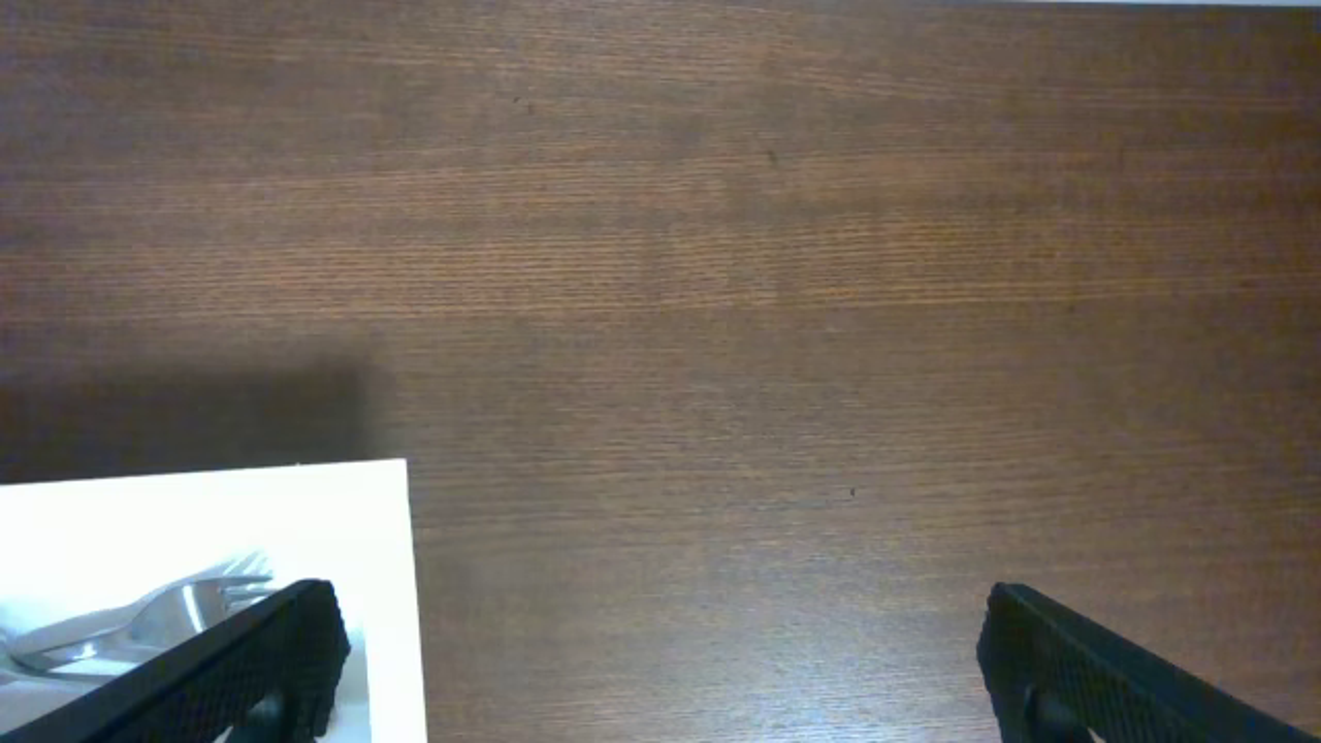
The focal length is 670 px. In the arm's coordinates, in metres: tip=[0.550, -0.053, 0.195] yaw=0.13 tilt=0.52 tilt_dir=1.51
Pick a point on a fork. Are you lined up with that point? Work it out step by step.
Fork: at (131, 632)
Spot straight below the gripper: (605, 484)
Error right in the picture ≈ -0.189 m
Error up in the picture ≈ -0.060 m
Picture right, in the arm's axes = (cos(yaw), sin(yaw)) = (cos(0.13), sin(0.13)) = (0.992, 0.130)
Picture up, in the arm's axes = (-sin(yaw), cos(yaw)) = (-0.130, 0.992)
Move = error right · picture right + error up · picture up = -0.189 · (0.992, 0.130) + (-0.060) · (-0.130, 0.992) = (-0.180, -0.084) m
Goal = tip + move = (0.550, -0.053) + (-0.180, -0.084) = (0.370, -0.137) m
Distance to move = √((-0.180)² + (-0.084)²) = 0.199 m
Lined up (within 0.02 m)? 0.199 ≥ 0.02, so no
